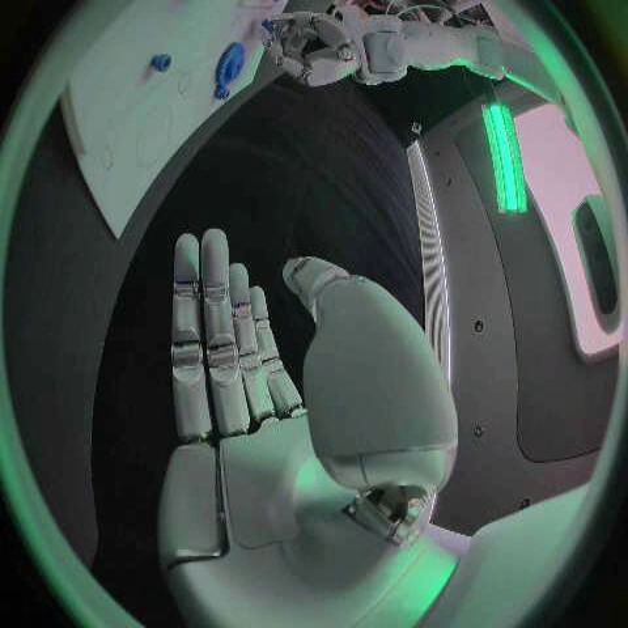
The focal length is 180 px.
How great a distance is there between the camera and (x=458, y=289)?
5.023 feet
